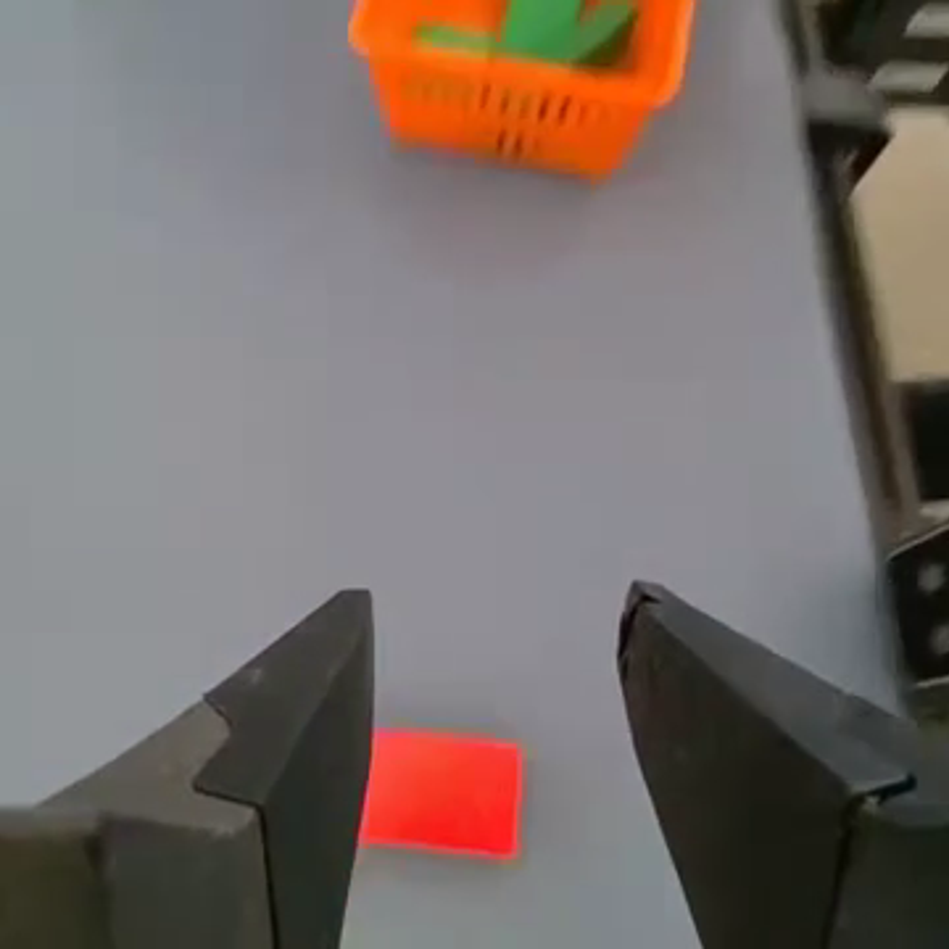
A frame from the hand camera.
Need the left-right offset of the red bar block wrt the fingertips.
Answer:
left: 0.3 cm
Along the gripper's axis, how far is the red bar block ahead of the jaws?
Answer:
10.9 cm
